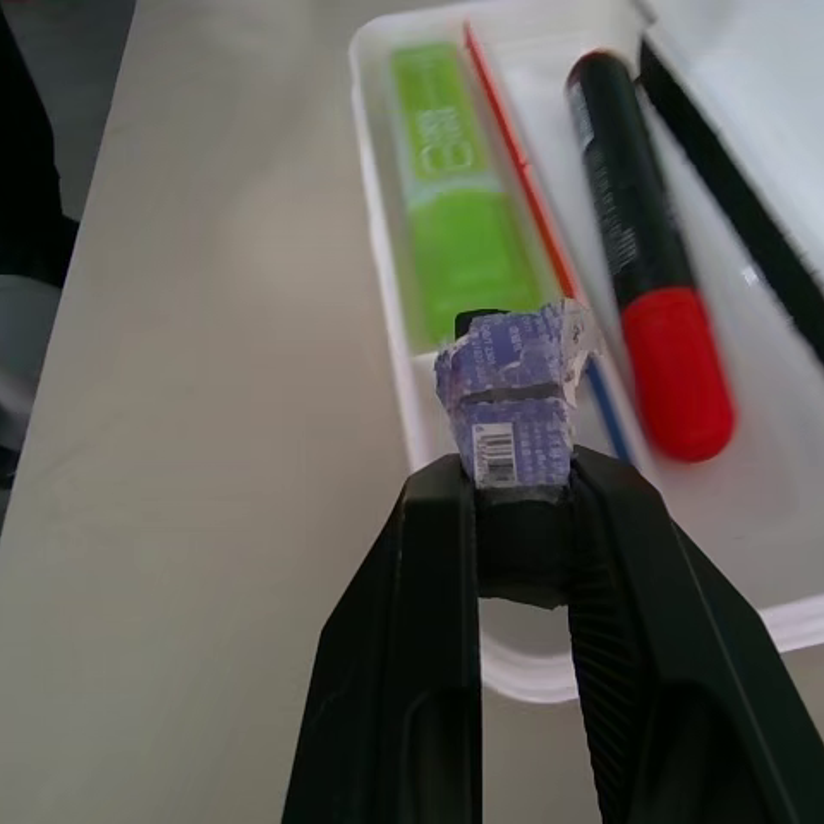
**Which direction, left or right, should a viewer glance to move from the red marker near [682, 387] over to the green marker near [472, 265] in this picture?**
left

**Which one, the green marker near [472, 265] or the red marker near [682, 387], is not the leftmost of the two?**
the red marker

